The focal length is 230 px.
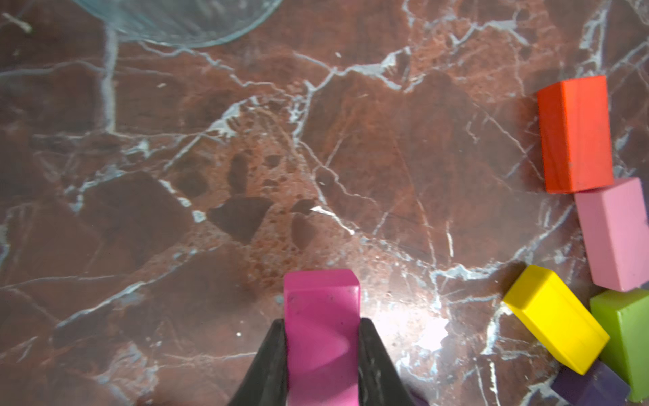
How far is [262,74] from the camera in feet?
0.387

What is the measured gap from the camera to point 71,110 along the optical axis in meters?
0.107

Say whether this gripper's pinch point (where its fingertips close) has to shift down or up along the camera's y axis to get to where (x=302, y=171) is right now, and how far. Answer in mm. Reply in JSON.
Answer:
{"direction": "up", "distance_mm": 66}

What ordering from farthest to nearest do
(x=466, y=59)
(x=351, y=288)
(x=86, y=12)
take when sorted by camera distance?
1. (x=466, y=59)
2. (x=86, y=12)
3. (x=351, y=288)

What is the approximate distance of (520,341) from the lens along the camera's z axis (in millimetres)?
145

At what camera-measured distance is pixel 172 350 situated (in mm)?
117

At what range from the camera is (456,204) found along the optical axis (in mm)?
136

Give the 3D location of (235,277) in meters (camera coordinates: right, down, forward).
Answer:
(-0.046, 0.037, 0.120)

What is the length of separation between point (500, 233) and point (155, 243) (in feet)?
0.643

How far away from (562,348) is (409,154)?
140 millimetres

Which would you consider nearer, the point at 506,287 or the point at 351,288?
the point at 351,288

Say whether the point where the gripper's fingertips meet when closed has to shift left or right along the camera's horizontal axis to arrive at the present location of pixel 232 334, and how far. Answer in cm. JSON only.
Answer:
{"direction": "left", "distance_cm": 4.8}

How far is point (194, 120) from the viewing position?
0.114 metres

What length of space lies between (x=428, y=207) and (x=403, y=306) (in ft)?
0.184

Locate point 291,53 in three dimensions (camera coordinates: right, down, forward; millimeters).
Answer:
(-17, -73, 120)

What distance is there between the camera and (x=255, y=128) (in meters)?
0.118

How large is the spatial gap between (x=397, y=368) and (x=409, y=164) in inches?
4.42

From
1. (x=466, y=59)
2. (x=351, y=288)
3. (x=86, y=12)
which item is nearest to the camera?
(x=351, y=288)

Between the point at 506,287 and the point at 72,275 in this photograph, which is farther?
the point at 506,287

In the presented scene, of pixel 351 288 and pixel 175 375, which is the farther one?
pixel 175 375

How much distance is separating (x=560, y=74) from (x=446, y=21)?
83 mm

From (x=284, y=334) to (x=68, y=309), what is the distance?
110mm

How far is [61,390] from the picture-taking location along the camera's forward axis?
0.110 metres

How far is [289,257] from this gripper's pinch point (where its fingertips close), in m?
0.040

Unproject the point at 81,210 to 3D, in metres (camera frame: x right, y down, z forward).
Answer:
(-0.116, 0.004, 0.109)

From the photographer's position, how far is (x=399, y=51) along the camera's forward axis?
12.8 centimetres

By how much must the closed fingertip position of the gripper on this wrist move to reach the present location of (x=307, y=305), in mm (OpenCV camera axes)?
(-6, -15, -12)
